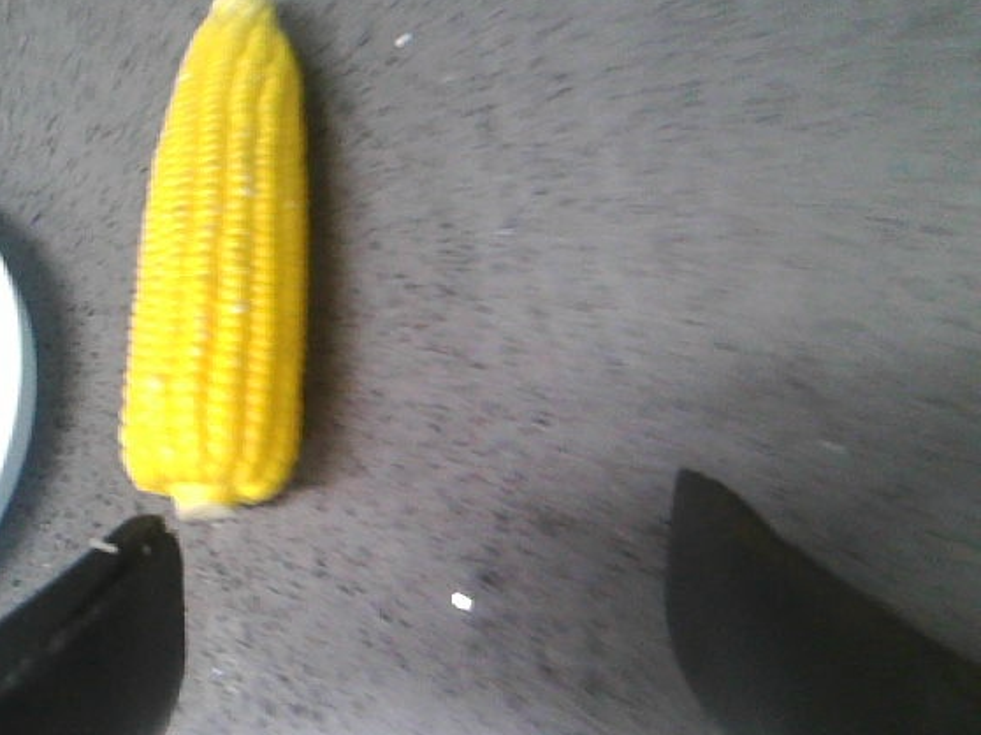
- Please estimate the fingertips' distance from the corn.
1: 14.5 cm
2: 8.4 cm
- 1
